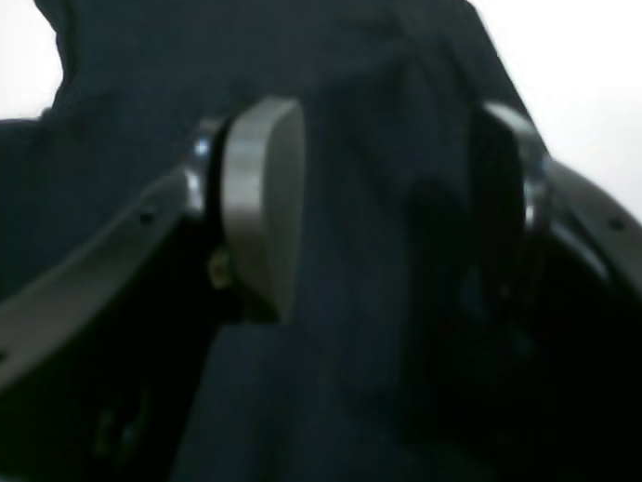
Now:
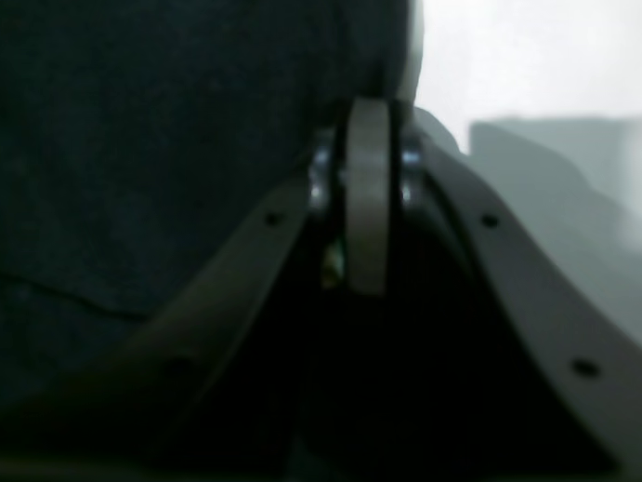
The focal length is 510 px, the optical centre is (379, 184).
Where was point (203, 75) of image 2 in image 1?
out of view
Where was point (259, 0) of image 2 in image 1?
out of view
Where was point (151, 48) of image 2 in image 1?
out of view
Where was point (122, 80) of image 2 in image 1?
out of view
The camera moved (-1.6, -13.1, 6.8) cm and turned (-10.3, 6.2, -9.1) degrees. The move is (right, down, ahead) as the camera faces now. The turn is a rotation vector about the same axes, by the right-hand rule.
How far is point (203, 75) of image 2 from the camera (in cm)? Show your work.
In image 1: out of view, so can't triangulate
Depth by eye ≈ 14.8 cm
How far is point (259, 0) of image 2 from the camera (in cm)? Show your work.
In image 1: out of view, so can't triangulate
Depth by eye ≈ 14.3 cm
